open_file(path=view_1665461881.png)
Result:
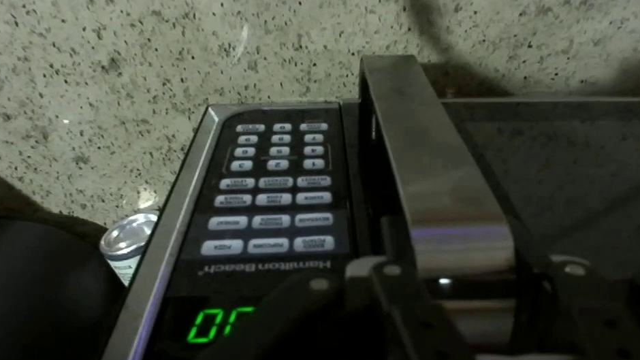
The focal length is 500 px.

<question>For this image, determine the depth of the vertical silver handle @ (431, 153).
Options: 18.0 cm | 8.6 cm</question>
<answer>18.0 cm</answer>
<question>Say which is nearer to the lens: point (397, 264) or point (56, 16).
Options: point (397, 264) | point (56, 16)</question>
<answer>point (397, 264)</answer>
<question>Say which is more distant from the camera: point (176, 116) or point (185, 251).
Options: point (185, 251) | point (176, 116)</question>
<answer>point (176, 116)</answer>
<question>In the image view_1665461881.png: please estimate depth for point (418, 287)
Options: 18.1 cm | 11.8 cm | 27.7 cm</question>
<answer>11.8 cm</answer>
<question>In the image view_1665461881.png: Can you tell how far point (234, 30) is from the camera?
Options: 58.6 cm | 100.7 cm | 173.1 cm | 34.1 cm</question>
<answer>34.1 cm</answer>
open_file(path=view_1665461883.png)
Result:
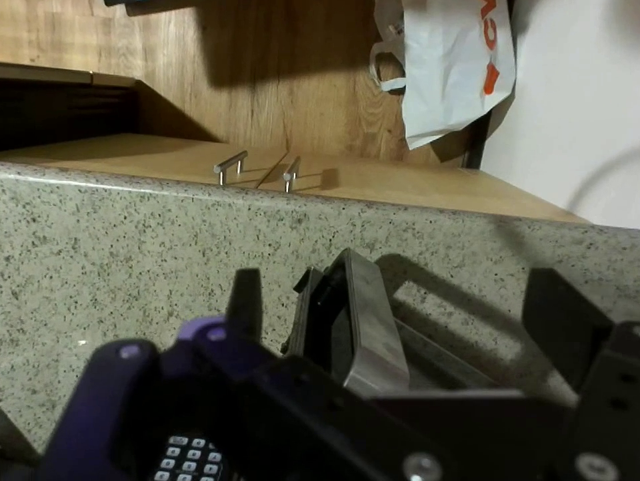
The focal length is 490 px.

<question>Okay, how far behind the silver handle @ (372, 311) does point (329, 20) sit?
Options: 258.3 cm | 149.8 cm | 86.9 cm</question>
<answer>86.9 cm</answer>
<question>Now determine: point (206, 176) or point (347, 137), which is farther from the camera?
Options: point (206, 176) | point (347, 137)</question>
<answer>point (347, 137)</answer>
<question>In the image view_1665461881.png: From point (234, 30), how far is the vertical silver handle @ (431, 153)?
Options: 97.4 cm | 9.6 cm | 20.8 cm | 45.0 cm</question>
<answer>20.8 cm</answer>
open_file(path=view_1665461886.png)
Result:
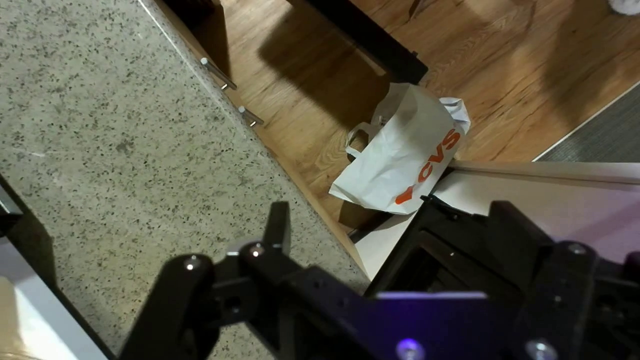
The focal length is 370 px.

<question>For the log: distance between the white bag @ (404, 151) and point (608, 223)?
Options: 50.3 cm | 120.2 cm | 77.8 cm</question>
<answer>50.3 cm</answer>
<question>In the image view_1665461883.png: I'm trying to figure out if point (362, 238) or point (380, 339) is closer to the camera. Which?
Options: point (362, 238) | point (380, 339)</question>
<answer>point (380, 339)</answer>
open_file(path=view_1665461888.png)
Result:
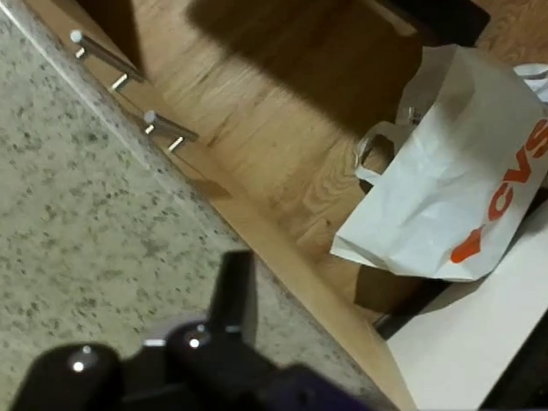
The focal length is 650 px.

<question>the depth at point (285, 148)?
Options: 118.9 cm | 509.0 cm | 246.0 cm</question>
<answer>118.9 cm</answer>
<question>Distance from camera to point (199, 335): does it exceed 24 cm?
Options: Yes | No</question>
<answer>No</answer>
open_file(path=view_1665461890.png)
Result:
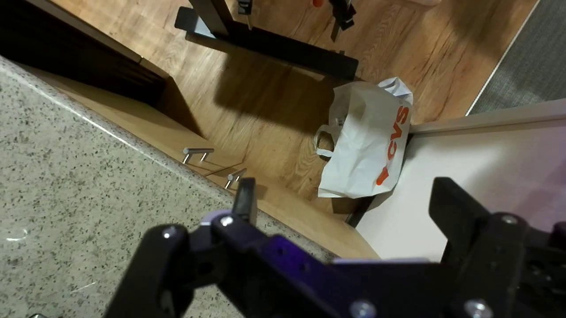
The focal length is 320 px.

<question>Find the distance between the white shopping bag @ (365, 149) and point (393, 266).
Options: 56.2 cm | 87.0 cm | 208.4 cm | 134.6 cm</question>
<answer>87.0 cm</answer>
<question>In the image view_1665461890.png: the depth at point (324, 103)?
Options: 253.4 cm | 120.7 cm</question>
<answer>120.7 cm</answer>
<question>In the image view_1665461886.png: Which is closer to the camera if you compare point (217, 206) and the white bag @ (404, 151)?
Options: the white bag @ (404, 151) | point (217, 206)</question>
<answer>point (217, 206)</answer>
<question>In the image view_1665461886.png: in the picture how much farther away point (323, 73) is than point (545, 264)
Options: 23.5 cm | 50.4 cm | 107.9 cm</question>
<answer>107.9 cm</answer>
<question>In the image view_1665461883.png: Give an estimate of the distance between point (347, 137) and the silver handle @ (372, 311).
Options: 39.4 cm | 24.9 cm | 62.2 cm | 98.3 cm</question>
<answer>98.3 cm</answer>
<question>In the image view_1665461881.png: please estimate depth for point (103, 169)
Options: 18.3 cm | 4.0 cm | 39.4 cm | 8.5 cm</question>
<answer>39.4 cm</answer>
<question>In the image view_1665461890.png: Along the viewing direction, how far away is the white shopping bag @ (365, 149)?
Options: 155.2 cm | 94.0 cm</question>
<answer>94.0 cm</answer>
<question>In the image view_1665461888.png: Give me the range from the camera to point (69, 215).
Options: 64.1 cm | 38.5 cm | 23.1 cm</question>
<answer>38.5 cm</answer>
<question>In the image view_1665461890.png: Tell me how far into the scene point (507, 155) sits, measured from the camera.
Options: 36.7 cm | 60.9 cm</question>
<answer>60.9 cm</answer>
